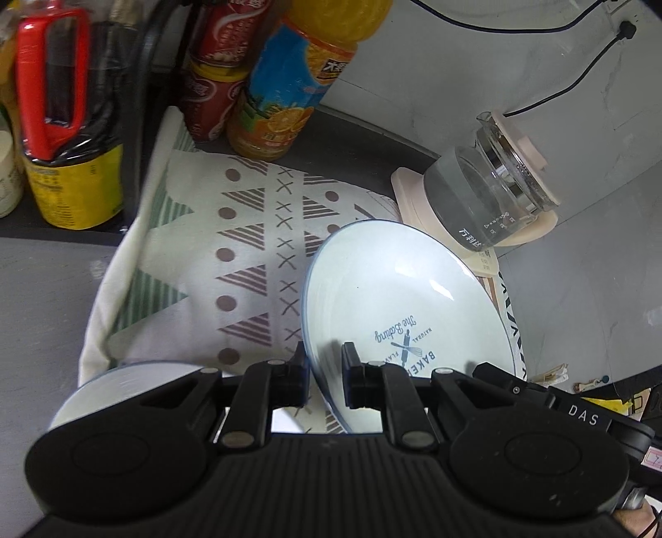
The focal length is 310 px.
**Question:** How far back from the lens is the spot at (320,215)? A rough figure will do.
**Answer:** 35 cm

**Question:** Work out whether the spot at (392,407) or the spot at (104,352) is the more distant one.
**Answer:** the spot at (104,352)

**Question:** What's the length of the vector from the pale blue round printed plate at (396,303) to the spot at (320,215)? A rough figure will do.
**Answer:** 18 cm

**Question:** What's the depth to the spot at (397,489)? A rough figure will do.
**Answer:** 5 cm

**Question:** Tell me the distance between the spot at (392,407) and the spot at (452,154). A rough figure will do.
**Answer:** 38 cm

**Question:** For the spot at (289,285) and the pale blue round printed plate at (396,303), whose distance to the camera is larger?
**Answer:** the spot at (289,285)

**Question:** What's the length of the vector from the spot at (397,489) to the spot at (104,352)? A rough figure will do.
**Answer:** 22 cm

